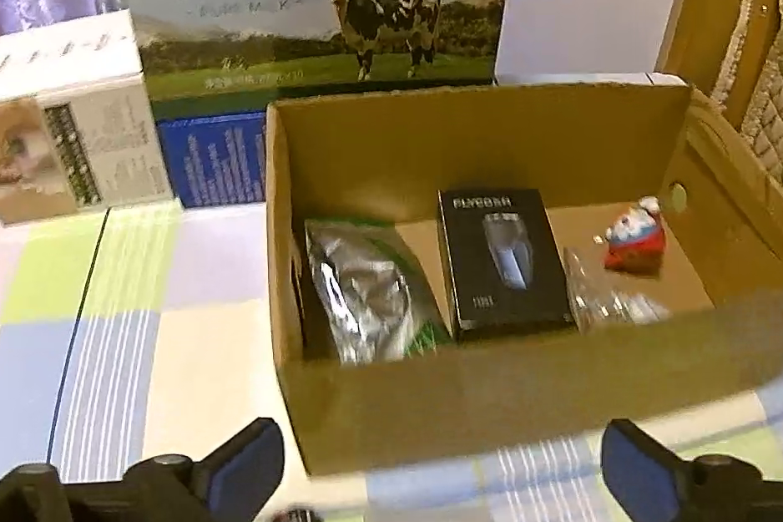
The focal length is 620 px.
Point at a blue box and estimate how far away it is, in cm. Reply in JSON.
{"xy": [213, 156], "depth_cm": 47.3}
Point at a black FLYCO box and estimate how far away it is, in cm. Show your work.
Pixel: (501, 255)
Edge pixels: (444, 269), (559, 252)
Apparent size = sqrt((559 - 444)**2 + (269 - 252)**2) = 116 px
Physical size ~ 8.3 cm
Distance from the camera = focal length * physical size / apparent size = 620 * 8.3 / 116 = 44.4 cm
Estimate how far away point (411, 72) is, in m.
0.455
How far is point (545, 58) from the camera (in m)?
1.092
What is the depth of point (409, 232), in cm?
50.4
